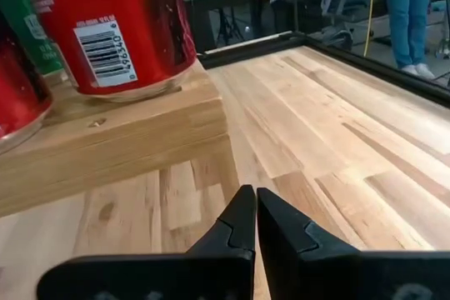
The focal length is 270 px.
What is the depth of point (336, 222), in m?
0.253
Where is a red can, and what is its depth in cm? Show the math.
Location: (127, 42)
Opposite edges: (59, 50), (195, 50)
Size in the image = 195 - 59 = 136 px
Actual size ≈ 5.9 cm
Distance = focal length × actual size / size in the image = 270 × 5.9 / 136 = 11.7 cm
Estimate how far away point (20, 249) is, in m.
0.284
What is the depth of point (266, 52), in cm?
72.8
